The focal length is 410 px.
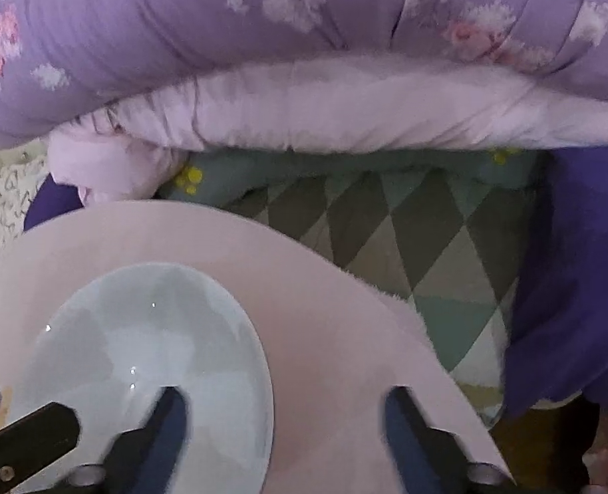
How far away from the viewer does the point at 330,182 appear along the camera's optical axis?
0.64m

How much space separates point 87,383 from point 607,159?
45.9 centimetres

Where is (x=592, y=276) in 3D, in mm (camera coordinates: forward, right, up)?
(299, 257, -20)

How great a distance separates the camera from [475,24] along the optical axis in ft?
0.81

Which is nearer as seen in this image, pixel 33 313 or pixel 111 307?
pixel 111 307

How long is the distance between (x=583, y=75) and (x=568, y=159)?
126mm

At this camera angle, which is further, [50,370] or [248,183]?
[248,183]

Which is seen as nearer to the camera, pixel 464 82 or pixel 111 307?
pixel 111 307

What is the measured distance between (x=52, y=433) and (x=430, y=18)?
0.32 meters

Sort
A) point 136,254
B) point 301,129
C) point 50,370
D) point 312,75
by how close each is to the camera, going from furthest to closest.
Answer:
point 301,129
point 312,75
point 136,254
point 50,370

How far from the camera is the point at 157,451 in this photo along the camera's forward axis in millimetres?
84

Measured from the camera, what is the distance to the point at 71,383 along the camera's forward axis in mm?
141

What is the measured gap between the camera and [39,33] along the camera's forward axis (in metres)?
0.31

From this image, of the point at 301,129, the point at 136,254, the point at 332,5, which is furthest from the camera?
the point at 301,129

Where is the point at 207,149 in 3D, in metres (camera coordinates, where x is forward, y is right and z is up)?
(0.548, -0.132, 0.137)

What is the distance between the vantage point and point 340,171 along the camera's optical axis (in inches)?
25.06

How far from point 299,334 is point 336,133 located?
12.90 inches

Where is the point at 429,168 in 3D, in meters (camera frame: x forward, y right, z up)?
(0.600, 0.191, 0.122)

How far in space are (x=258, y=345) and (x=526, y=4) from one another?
0.27 meters

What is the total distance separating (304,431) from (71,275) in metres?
0.19

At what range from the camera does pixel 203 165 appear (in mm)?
621

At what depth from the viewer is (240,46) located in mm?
325

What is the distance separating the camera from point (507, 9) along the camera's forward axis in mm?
222
